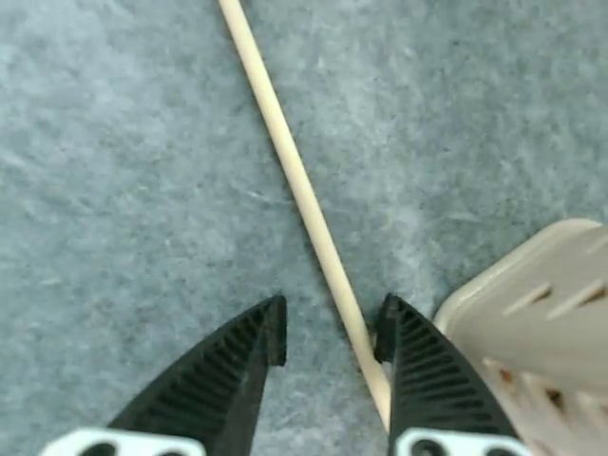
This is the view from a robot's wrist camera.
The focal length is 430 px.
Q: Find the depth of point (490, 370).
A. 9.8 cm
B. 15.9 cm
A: A. 9.8 cm
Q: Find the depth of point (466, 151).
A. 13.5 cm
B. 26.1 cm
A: A. 13.5 cm
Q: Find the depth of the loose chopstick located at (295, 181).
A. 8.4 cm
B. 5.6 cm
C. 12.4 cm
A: C. 12.4 cm
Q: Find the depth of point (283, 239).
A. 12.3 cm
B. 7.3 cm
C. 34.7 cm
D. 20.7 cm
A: A. 12.3 cm
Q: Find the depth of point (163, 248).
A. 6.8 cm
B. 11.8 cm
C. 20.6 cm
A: B. 11.8 cm
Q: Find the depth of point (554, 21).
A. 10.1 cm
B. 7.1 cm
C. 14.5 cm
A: C. 14.5 cm
